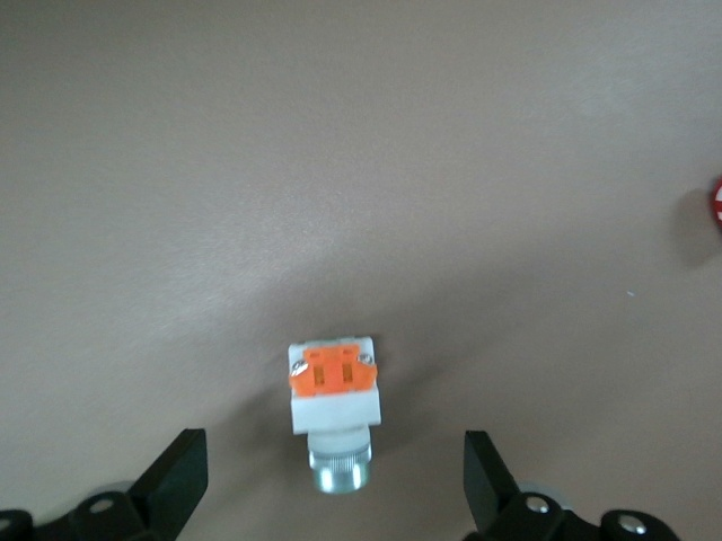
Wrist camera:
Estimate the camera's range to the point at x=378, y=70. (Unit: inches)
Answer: 8.5 in.
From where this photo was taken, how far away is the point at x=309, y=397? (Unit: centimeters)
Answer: 18.9 cm.
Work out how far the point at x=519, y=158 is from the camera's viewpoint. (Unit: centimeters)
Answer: 22.2 cm.
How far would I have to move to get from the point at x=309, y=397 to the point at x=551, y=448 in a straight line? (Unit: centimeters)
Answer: 12.6 cm.
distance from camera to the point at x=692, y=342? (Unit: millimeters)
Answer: 228 mm.
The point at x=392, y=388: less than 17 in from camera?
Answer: Yes.
